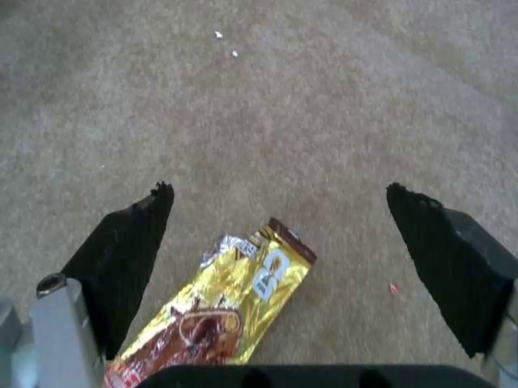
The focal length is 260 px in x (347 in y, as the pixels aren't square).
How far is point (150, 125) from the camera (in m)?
0.266
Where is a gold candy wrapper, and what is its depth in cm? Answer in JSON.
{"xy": [226, 302], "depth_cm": 20.5}
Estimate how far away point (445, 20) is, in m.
0.374
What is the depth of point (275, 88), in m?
0.299
